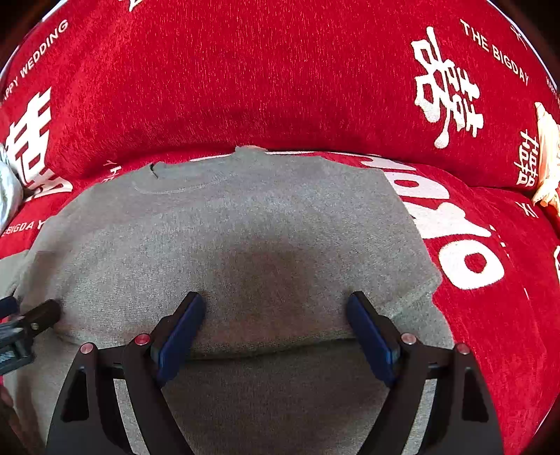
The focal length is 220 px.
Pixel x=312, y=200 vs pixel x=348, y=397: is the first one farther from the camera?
Yes.
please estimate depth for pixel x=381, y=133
Around 23.8 cm.
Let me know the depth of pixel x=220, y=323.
Around 10.2 cm.
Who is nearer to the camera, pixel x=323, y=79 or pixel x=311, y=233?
Pixel x=311, y=233.
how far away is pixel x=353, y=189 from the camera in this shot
Around 18.4 cm.
